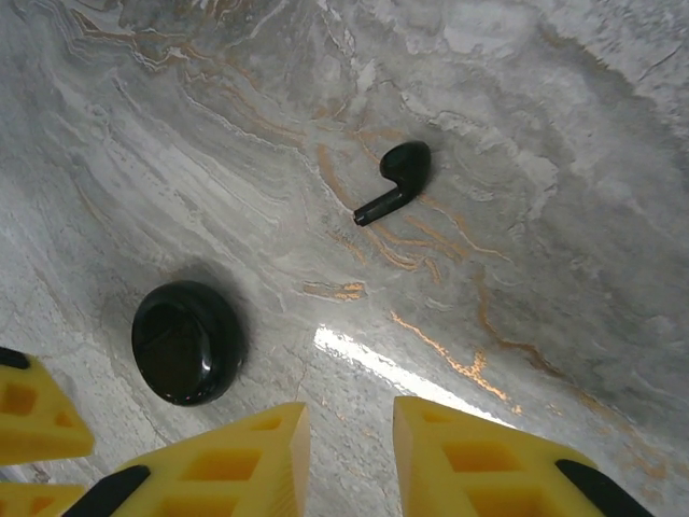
[request] Before I pick it up, is the black disc wider than 10 centimeters? Write 1 for yes and 0 for no.
[reply] 0
[request] How much distance separates the camera from the black earbud at pixel 405,164? Use a full sentence.
[reply] The depth of the black earbud at pixel 405,164 is 11.9 centimeters.
